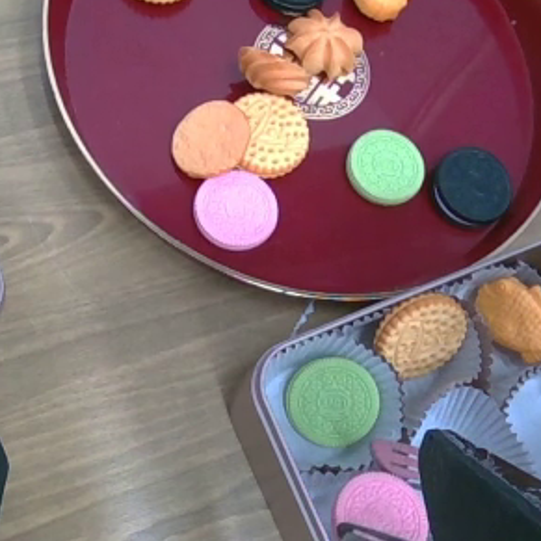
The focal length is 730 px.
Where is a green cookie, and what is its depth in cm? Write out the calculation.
Location: (333, 404)
Opposite edges: (285, 402), (378, 402)
Size in pixels = 378 - 285 = 93 px
Actual size ≈ 4.5 cm
Distance from the camera = focal length * actual size / size in pixels = 730 * 4.5 / 93 = 35.3 cm
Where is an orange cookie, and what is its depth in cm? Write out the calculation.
Location: (209, 140)
Opposite edges: (173, 158), (248, 121)
Size in pixels = sqrt((248 - 173)^2 + (158 - 121)^2) = 84 px
Actual size ≈ 4.3 cm
Distance from the camera = focal length * actual size / size in pixels = 730 * 4.3 / 84 = 37.4 cm
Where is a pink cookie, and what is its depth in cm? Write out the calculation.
Location: (235, 201)
Opposite edges: (196, 211), (277, 211)
Size in pixels = 277 - 196 = 81 px
Actual size ≈ 4.3 cm
Distance from the camera = focal length * actual size / size in pixels = 730 * 4.3 / 81 = 38.8 cm
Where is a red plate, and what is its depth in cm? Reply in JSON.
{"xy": [469, 65], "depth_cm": 43.3}
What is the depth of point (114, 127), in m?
0.383
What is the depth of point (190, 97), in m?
0.395
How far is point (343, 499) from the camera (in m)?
0.335
